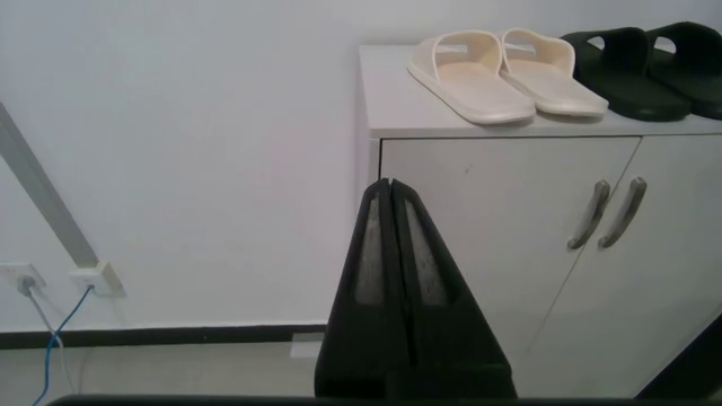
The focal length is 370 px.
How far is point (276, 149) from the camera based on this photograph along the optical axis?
55.6 cm

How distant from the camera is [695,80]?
1.090ft

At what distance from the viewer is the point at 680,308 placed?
457mm

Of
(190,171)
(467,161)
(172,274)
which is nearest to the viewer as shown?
(467,161)

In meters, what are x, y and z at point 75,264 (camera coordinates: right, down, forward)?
(-0.506, 0.101, 0.659)

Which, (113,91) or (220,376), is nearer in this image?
(113,91)

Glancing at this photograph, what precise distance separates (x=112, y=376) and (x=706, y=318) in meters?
1.039

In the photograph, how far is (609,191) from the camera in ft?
1.072

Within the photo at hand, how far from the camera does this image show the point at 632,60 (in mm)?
355

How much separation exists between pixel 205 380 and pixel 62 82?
1.987 ft

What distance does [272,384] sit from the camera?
0.774m

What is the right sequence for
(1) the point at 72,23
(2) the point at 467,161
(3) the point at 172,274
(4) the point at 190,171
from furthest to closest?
1. (3) the point at 172,274
2. (4) the point at 190,171
3. (1) the point at 72,23
4. (2) the point at 467,161

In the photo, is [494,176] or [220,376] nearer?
[494,176]

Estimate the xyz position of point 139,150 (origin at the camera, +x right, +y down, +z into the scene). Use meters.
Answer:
(-0.322, -0.085, 0.545)

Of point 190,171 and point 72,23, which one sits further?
point 190,171

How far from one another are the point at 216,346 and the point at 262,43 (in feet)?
2.152

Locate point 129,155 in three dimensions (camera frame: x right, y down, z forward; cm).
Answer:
(-34.0, -7.9, 54.9)

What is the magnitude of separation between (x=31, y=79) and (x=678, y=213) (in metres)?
0.771

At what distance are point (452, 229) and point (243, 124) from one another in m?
0.345

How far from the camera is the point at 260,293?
0.745m

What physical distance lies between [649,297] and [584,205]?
20.3 centimetres

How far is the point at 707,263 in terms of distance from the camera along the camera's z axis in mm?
407

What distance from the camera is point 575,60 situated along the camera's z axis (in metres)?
0.365
